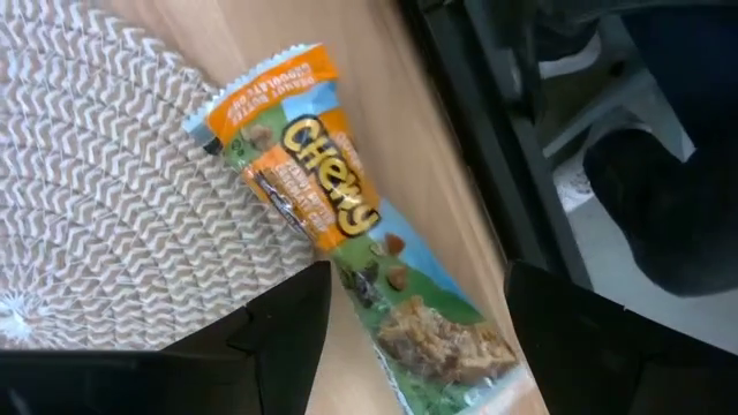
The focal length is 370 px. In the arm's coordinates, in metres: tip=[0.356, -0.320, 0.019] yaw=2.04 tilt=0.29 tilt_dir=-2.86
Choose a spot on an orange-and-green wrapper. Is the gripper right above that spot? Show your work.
Orange-and-green wrapper: at (347, 232)
Going straight down, the gripper lands at: (394, 254)
Offset right in the picture: about -0.017 m
Offset up in the picture: about 0.012 m
Picture right, in the arm's axes = (cos(yaw), sin(yaw)) = (cos(2.04), sin(2.04)) = (-0.452, 0.892)
Picture up, in the arm's axes = (-sin(yaw), cos(yaw)) = (-0.892, -0.452)
Move = offset right * picture right + offset up * picture up = -0.017 * (-0.452, 0.892) + 0.012 * (-0.892, -0.452) = (-0.003, -0.021) m
New position = tip + move = (0.356, -0.320) + (-0.003, -0.021) = (0.353, -0.341) m
Length of the move = sqrt((-0.003)^2 + (-0.021)^2) = 0.021 m
Lined up (within 0.02 m)? 0.021 >= 0.02, so no
